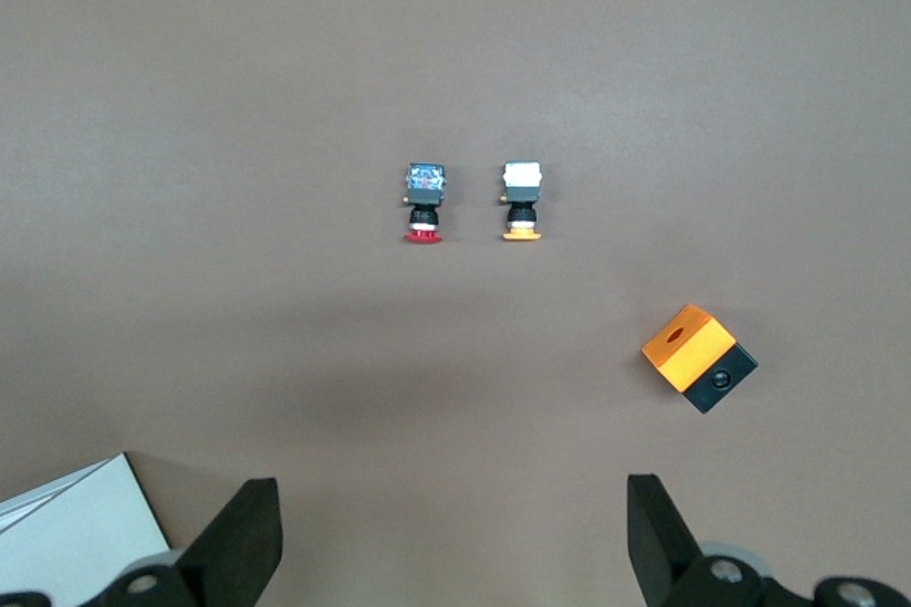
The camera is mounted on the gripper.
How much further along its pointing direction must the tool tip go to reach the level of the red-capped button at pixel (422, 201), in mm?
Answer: 437
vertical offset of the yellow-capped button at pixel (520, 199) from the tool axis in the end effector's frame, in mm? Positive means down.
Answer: -81
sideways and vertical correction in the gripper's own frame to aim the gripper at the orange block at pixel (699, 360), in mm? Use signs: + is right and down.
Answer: [208, 68]
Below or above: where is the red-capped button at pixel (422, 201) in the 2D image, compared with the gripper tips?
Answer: above
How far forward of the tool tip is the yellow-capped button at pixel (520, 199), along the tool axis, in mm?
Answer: 432
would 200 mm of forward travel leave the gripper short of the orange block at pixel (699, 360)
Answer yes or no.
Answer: yes
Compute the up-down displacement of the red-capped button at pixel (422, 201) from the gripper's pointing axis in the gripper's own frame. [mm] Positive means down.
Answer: -80
